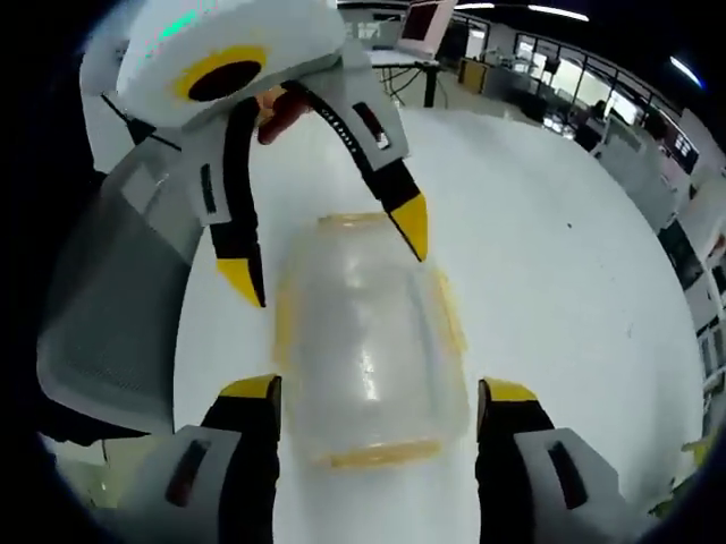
**How far into the scene is the point at 425,226, counting from the camera? Measure in inches. Roughly is fine.**
5 inches.

**What distance separates the point at 298,385 from the camera? Measure in inches. Roughly is fine.**
7 inches.

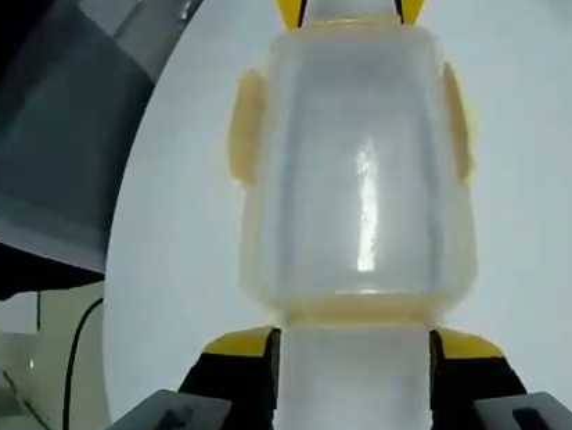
**How far into the scene is the point at 151,117, counting from the camera? Measure in inches. Roughly is fine.**
11 inches.

**What distance separates the point at 338,2 from the camera? Measure in inches. Roughly is fine.**
10 inches.

